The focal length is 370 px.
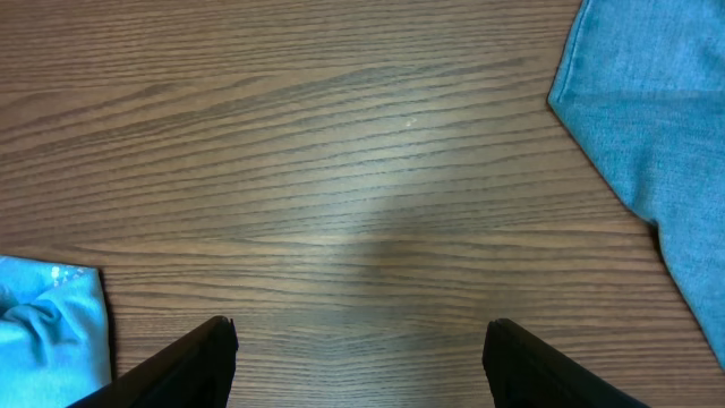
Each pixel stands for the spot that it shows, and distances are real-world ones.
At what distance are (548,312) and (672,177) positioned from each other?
0.116m

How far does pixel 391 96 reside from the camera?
26.3cm

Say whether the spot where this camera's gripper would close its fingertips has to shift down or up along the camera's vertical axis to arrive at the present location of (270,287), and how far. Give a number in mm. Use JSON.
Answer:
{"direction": "down", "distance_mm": 28}

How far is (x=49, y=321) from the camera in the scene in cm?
26.2

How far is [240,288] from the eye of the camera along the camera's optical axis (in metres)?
0.273

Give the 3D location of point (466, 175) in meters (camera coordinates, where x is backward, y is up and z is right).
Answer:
(-0.260, 0.019, 0.076)

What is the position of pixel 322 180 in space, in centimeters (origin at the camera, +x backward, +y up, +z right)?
(-26.8, 1.6, -2.7)

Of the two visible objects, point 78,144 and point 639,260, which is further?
point 78,144

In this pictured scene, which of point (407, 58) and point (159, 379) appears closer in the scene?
point (159, 379)

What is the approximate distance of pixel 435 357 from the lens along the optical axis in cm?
26.2

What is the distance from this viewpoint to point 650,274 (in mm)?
250

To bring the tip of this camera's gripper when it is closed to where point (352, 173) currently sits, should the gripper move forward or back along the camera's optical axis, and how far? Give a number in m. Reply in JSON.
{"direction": "forward", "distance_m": 0.171}

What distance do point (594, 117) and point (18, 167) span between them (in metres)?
0.425

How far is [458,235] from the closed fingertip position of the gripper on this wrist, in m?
0.180

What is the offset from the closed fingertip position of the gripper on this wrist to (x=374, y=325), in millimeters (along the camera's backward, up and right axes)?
(-171, -54, 11)

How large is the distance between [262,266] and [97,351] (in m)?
0.132

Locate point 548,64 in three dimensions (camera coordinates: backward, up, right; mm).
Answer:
(-255, 97, 133)

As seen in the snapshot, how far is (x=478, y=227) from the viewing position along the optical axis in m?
0.259

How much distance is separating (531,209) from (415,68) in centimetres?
12.9

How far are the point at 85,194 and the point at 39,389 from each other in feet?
0.457

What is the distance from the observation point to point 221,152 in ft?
0.896

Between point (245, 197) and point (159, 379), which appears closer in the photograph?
point (159, 379)

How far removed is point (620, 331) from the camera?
252 mm

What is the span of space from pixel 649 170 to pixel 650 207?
24mm

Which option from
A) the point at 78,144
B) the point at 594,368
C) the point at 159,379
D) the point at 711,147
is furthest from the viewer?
the point at 78,144

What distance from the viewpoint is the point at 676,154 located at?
0.229 meters

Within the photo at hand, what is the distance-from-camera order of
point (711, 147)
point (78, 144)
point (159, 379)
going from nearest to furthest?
point (159, 379) < point (711, 147) < point (78, 144)
